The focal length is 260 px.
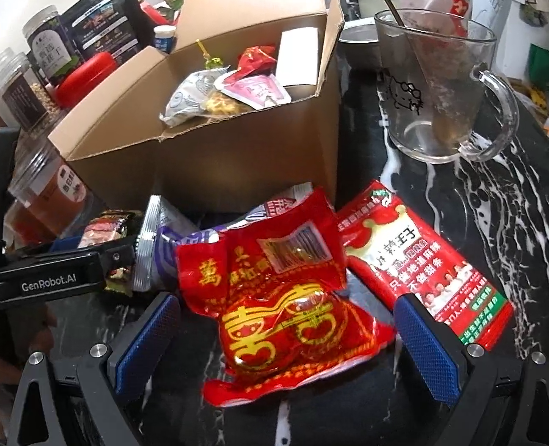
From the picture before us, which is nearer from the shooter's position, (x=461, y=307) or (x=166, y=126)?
(x=461, y=307)

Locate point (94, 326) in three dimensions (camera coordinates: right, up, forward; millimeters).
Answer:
(-159, -91, 177)

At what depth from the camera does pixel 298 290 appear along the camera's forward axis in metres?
0.119

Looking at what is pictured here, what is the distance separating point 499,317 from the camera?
0.317 ft

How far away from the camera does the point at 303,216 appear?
12.9 centimetres

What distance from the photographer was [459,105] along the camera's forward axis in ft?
0.407

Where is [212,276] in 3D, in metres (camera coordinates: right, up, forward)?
(-0.031, -0.027, 0.126)

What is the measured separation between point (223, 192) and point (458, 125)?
0.564 feet

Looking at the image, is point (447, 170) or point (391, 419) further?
point (447, 170)

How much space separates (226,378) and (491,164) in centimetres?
25.4

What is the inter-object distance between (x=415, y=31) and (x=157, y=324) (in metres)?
0.189

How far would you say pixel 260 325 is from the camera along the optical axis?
0.361ft

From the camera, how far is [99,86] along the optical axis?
0.737 ft

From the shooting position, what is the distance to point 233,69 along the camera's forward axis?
1.033 ft

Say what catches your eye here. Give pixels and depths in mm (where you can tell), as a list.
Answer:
- black marbled counter (504, 199): 139 mm
- red packet (288, 300): 115 mm
- flat red-and-green sachet (423, 266): 128 mm
- glass mug (441, 89)

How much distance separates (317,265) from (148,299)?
0.436ft

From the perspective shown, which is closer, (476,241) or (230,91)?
(476,241)

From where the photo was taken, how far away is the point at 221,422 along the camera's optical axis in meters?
0.116
